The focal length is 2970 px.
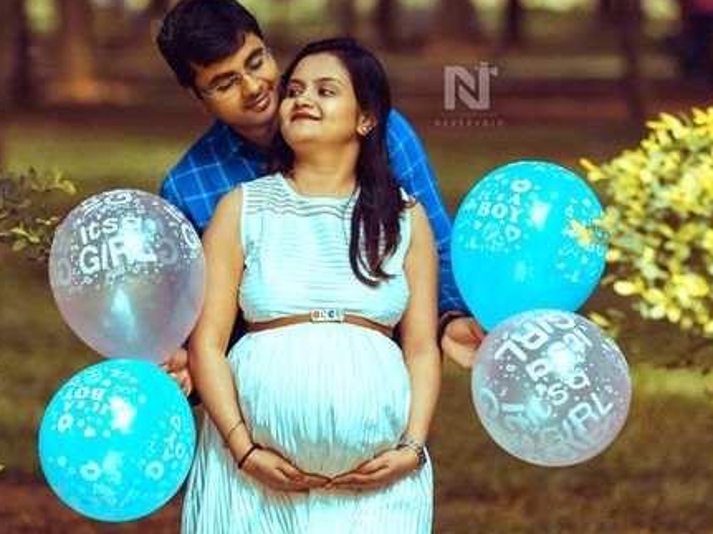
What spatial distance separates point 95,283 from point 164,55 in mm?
489

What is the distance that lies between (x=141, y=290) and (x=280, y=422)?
0.34 meters

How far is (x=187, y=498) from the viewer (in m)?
5.55

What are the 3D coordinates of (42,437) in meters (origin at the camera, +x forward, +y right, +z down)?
(5.33, -0.57, 0.31)

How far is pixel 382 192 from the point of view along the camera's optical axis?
540cm

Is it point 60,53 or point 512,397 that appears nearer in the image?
point 512,397

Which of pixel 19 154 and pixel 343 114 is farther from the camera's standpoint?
pixel 19 154

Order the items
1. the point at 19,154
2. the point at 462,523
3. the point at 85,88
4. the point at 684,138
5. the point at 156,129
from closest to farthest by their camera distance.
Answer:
1. the point at 684,138
2. the point at 462,523
3. the point at 19,154
4. the point at 156,129
5. the point at 85,88

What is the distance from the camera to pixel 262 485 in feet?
17.6

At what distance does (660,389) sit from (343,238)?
768cm

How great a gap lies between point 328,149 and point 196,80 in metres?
0.31

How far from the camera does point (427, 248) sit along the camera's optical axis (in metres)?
5.48

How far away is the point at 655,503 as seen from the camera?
10228mm

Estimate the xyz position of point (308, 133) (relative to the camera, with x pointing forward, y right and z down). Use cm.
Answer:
(528, -9, -24)

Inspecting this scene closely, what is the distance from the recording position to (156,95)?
3602cm

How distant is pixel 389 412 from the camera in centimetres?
528

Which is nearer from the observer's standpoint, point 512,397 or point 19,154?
point 512,397

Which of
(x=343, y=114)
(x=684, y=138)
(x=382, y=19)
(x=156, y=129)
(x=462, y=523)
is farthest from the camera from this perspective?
(x=382, y=19)

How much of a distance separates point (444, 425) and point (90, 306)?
6.73m

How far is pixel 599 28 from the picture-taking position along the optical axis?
58940 mm

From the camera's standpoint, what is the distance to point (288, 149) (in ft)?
18.0

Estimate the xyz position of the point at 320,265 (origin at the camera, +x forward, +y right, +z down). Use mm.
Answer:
(5332, -65, -3)

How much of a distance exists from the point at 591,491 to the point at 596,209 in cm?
477
